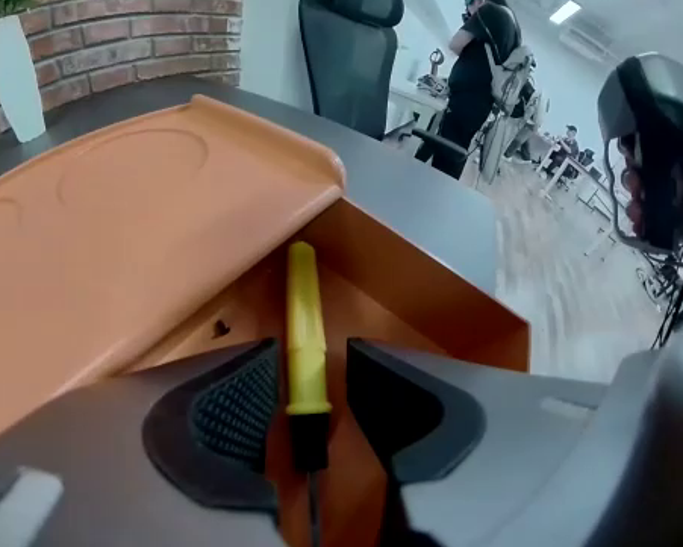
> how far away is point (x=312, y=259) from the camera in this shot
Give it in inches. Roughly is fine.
~5 inches.
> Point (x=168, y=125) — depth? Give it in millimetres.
~98 millimetres.
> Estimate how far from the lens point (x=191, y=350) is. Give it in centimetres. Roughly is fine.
~10 centimetres.
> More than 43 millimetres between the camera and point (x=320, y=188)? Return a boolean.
True
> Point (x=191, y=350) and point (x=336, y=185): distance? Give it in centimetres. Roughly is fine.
~11 centimetres.
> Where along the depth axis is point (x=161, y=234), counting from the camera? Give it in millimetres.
~63 millimetres.
